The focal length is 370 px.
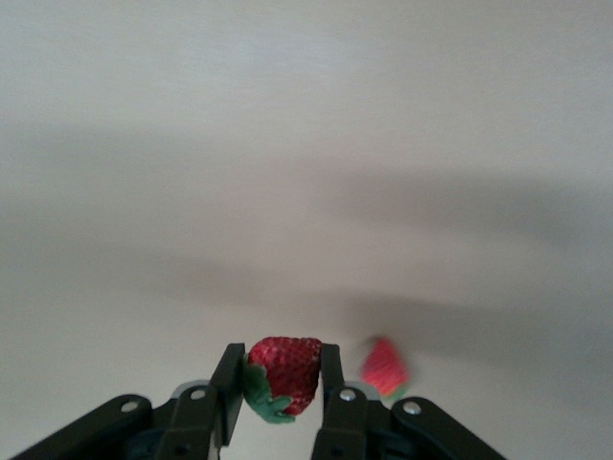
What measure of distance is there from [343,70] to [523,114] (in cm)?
10.2

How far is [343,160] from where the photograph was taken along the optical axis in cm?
22.5

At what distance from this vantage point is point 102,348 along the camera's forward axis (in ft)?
0.985

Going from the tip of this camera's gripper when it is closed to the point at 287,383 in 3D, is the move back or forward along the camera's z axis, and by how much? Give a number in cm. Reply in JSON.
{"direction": "back", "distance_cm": 3.0}

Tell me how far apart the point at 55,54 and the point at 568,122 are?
0.315m

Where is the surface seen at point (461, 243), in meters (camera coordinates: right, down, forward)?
(0.093, 0.008, 0.225)

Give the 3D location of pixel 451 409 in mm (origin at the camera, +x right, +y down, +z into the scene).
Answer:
(99, 124, 255)

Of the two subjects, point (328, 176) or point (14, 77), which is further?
point (14, 77)

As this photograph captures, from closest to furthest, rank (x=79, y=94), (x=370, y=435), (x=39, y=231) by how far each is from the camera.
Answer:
(x=370, y=435), (x=79, y=94), (x=39, y=231)

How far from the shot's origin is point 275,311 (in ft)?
0.859

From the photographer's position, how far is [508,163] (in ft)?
0.684

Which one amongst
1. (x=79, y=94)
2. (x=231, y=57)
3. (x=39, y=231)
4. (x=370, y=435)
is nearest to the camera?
(x=370, y=435)

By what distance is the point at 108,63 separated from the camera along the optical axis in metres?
0.236

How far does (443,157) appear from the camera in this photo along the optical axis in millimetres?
214

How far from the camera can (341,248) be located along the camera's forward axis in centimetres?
24.0

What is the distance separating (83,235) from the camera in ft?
0.901

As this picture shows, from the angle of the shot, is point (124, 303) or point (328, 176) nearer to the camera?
point (328, 176)

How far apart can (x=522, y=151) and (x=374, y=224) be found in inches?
3.63

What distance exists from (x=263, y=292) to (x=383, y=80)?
15.6cm

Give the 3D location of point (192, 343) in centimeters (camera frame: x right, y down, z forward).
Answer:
(-8.9, 8.6, 28.2)

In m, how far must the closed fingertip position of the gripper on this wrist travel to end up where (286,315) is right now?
0.097

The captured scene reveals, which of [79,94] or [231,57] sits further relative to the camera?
[79,94]

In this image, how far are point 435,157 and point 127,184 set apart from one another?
0.669 feet

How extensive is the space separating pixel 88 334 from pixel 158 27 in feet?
0.783

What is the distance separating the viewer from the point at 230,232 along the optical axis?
0.252 metres

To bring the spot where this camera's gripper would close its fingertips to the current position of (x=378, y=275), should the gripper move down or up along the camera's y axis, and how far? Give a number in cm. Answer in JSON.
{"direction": "up", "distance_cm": 3.1}

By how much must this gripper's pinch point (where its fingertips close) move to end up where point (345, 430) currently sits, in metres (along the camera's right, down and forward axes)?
(0.020, -0.009, -0.069)
